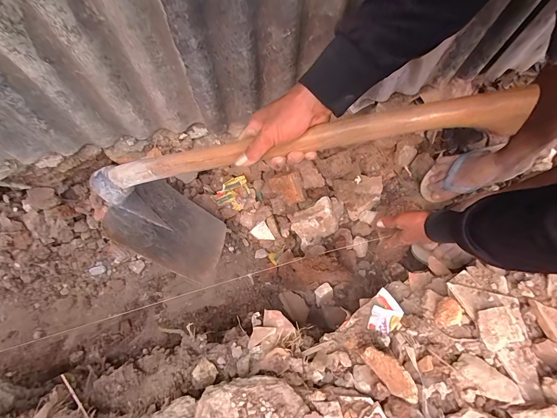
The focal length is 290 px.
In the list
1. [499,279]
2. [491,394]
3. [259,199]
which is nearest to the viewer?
[491,394]

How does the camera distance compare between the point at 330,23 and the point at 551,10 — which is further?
the point at 551,10

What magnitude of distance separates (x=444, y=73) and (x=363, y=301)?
53.3 cm

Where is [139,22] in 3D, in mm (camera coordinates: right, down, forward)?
(-189, -253, 396)

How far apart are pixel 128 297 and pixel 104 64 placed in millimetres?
555

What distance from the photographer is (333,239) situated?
0.74m

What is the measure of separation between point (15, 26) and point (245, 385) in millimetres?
549

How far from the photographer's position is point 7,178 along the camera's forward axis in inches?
23.93

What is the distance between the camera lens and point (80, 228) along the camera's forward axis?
72.1 cm

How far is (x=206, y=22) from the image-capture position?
1.339 ft

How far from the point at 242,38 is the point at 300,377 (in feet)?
1.68

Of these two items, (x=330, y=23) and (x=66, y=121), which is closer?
(x=330, y=23)

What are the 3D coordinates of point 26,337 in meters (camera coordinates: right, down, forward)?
(-0.614, 0.312, 0.709)

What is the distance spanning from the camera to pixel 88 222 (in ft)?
2.37

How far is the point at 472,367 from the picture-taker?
416mm

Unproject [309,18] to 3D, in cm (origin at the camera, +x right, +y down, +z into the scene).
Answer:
(4.9, -30.4, 46.5)

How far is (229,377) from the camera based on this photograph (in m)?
0.46

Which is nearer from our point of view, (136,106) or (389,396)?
(389,396)

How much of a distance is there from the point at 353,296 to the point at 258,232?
28.2 cm

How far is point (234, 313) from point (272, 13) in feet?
2.02

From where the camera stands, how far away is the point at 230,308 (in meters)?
0.72

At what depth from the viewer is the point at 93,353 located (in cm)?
66.7

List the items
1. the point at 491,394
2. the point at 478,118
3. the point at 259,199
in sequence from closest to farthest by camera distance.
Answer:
the point at 478,118 → the point at 491,394 → the point at 259,199
